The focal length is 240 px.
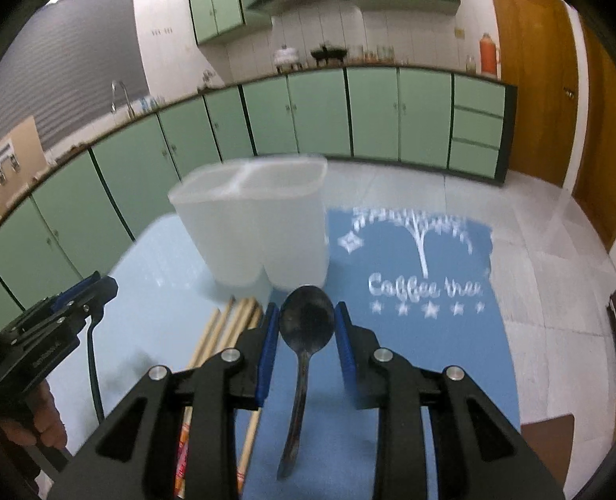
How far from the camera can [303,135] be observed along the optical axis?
1.81 metres

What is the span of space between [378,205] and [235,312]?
3.926ft

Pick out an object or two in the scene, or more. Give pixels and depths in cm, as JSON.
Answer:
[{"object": "darker blue mat", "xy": [416, 348], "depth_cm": 19.0}, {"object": "translucent two-compartment utensil holder", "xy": [254, 226], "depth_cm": 21.3}]

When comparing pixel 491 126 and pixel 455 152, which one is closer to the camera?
pixel 491 126

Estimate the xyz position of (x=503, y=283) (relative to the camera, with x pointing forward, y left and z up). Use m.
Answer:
(0.772, -0.828, -0.141)

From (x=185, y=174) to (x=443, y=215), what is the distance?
5.327 ft

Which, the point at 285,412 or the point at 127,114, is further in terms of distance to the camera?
the point at 127,114

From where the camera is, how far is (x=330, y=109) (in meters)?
1.57

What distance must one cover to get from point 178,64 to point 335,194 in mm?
1982

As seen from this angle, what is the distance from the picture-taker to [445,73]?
40.32 inches

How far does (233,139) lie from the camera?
184.3 cm

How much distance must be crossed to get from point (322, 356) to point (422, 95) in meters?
1.66

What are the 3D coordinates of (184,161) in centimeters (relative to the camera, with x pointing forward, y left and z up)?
(143.5, 85.2, 60.8)

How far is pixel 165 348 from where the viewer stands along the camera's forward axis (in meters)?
0.22

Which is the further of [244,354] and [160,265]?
[160,265]

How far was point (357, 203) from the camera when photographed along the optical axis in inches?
52.57

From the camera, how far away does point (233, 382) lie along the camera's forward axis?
62 millimetres

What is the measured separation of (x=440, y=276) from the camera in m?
0.24
